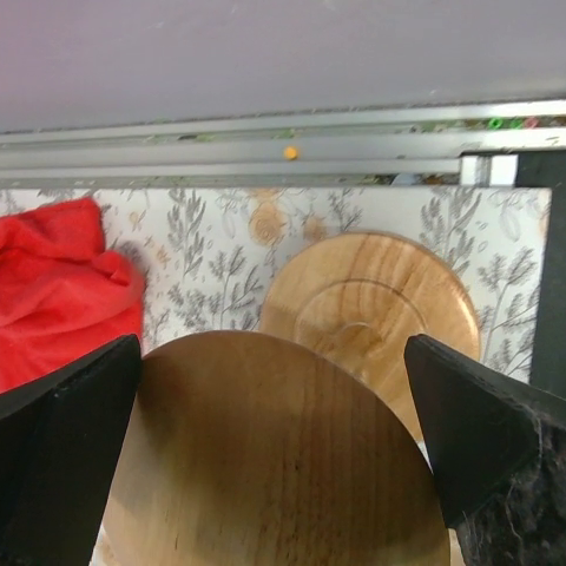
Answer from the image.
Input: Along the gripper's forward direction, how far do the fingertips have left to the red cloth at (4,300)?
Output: 17.7 cm
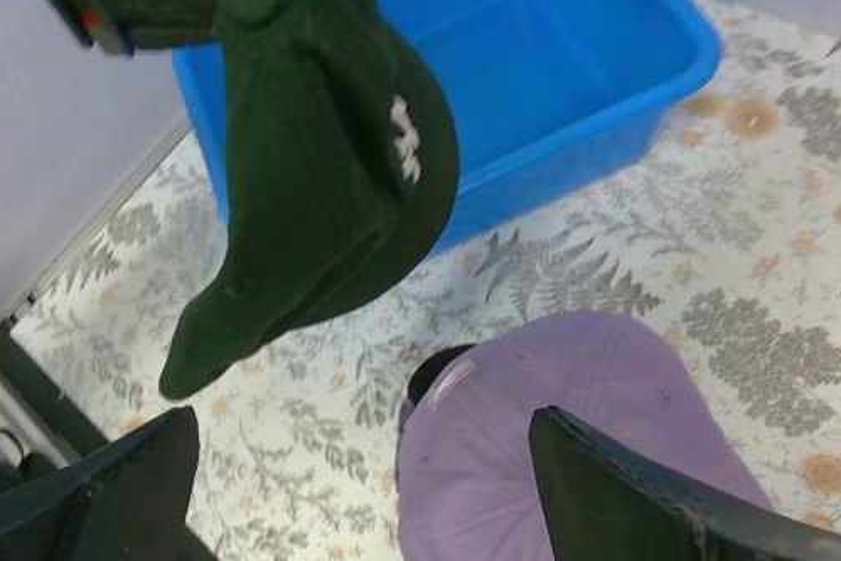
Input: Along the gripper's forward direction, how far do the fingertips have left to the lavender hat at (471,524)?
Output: 4.8 cm
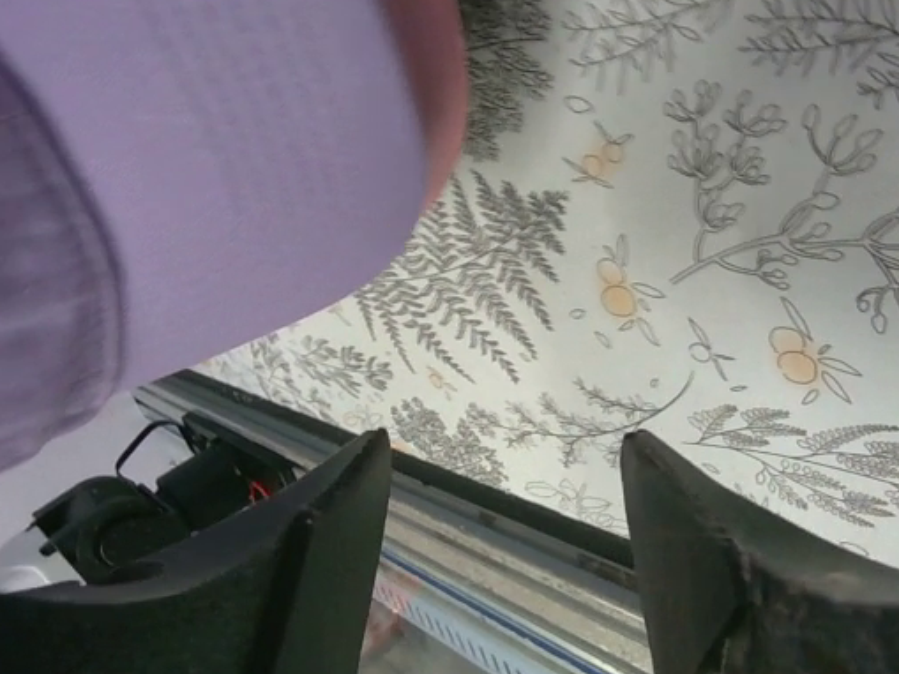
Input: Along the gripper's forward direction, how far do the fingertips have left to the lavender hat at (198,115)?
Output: 4.1 cm
